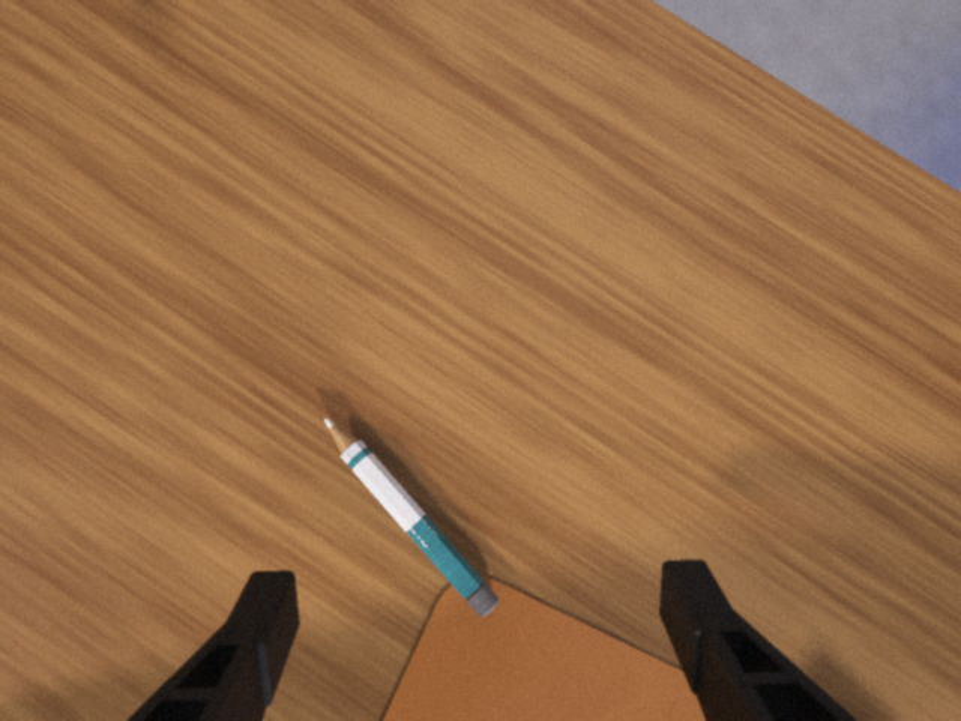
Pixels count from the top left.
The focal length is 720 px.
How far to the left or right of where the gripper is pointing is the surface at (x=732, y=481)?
right 3.8 inches
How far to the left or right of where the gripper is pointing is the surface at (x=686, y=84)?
right 3.6 inches
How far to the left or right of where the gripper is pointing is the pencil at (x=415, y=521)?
left 0.8 inches
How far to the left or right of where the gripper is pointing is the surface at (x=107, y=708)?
left 4.7 inches
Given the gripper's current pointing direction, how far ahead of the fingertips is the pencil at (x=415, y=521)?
approximately 3.3 inches
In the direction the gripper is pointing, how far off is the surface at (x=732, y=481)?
approximately 4.2 inches
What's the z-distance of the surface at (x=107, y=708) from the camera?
approximately 9.1 inches
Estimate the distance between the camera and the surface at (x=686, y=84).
approximately 12.0 inches
